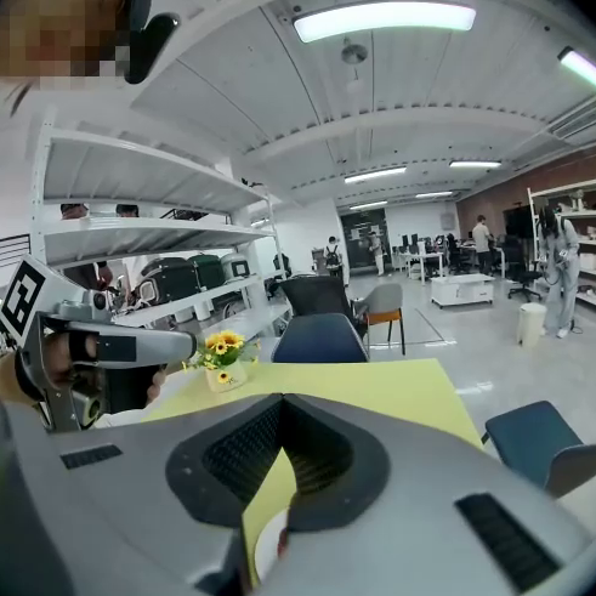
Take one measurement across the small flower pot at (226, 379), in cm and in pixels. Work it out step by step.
Real span ≈ 12.3 cm
Opposite edges: (207, 383), (246, 371)
Span in the image = √((246 - 207)² + (383 - 371)²) = 41 px
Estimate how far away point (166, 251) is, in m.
1.373
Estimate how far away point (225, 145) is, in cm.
196.7
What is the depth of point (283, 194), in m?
3.908
